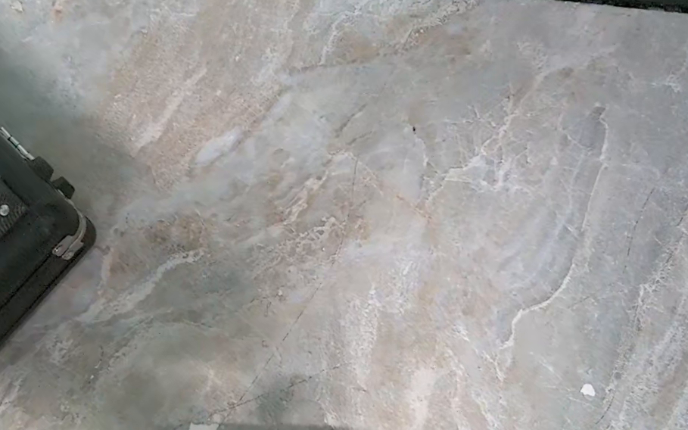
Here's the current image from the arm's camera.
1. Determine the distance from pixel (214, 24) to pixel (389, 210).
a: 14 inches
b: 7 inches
b: 7 inches
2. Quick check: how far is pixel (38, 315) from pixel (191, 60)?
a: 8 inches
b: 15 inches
a: 8 inches
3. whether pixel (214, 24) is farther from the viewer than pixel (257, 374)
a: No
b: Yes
b: Yes
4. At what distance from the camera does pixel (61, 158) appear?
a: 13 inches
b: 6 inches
a: 13 inches
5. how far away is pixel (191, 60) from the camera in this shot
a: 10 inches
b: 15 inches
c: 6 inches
b: 15 inches
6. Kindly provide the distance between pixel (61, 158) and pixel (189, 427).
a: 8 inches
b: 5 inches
a: 8 inches
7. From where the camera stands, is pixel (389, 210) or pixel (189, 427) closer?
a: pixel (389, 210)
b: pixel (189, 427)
b: pixel (189, 427)
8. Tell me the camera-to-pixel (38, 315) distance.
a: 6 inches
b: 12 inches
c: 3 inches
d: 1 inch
b: 12 inches
